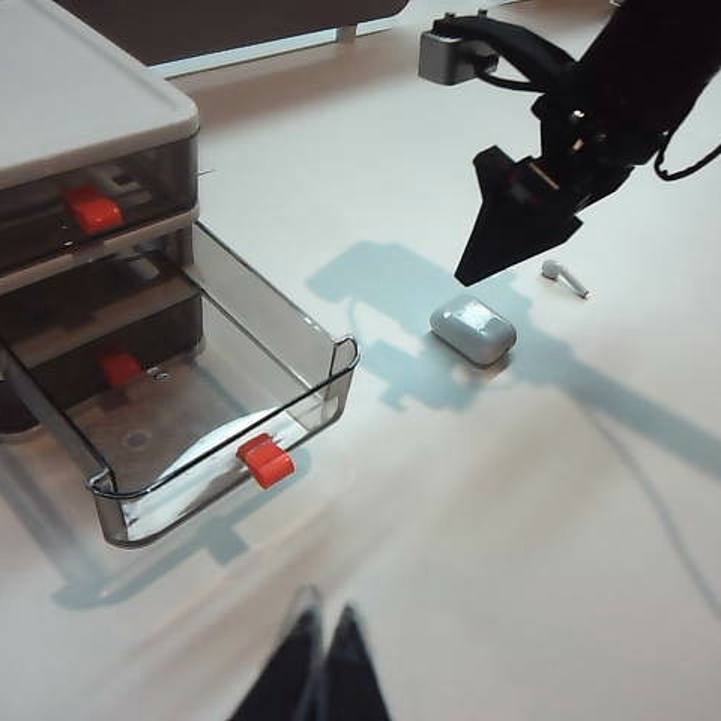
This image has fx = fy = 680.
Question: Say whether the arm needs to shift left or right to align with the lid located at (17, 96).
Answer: For the lid located at (17, 96), it's left.

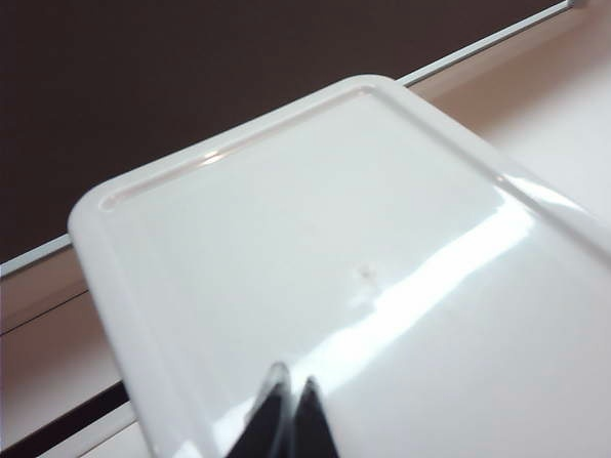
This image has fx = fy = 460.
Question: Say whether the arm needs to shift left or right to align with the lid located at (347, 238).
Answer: For the lid located at (347, 238), it's right.

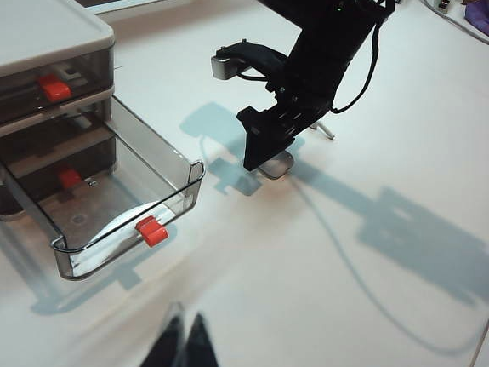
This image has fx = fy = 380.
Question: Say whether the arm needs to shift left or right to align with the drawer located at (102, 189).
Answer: For the drawer located at (102, 189), it's left.

